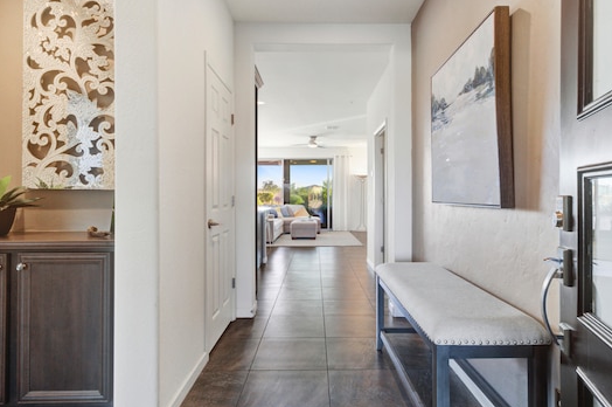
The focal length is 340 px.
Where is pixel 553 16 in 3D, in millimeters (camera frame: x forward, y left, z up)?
(1251, -934, 704)

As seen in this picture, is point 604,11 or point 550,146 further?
point 550,146

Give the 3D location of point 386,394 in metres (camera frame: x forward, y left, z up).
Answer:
(2.04, -0.47, -1.11)

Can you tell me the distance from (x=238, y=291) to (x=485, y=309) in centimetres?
231

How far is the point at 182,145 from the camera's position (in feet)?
6.54

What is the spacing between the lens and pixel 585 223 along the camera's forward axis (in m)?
0.83

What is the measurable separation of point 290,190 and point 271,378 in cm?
921

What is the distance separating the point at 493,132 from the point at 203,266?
75.7 inches

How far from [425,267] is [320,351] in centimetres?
100

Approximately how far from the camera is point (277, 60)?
398 cm

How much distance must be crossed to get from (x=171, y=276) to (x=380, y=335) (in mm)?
1552

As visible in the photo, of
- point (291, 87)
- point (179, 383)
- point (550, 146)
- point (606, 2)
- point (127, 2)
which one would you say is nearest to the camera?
point (606, 2)

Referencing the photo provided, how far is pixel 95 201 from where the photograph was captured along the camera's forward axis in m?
2.14

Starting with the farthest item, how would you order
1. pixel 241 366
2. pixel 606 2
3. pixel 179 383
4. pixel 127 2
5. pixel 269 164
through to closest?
pixel 269 164, pixel 241 366, pixel 179 383, pixel 127 2, pixel 606 2

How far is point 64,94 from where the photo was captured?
6.77ft

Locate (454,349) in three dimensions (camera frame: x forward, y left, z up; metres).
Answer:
(1.36, -0.59, -0.57)

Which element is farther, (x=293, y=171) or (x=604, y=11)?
(x=293, y=171)

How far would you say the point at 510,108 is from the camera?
156cm

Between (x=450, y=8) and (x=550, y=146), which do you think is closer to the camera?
(x=550, y=146)

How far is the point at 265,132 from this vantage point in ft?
27.3

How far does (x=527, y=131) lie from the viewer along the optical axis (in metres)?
1.45

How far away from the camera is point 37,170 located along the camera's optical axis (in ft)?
6.81

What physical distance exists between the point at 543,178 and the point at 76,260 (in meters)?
2.18
